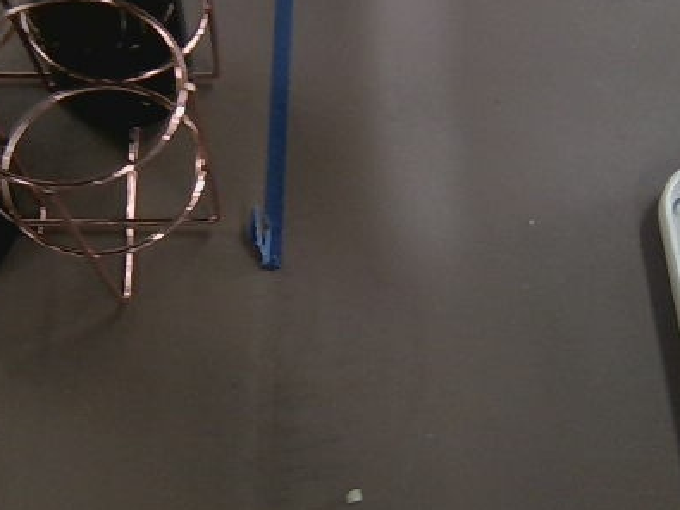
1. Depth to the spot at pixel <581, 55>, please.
approximately 46.3 cm
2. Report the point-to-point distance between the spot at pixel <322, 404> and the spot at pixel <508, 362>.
approximately 9.2 cm
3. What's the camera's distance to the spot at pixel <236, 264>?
approximately 39.6 cm
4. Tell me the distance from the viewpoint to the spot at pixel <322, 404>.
approximately 36.9 cm
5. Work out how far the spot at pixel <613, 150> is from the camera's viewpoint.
approximately 43.7 cm
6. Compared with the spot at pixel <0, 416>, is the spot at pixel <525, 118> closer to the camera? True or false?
false
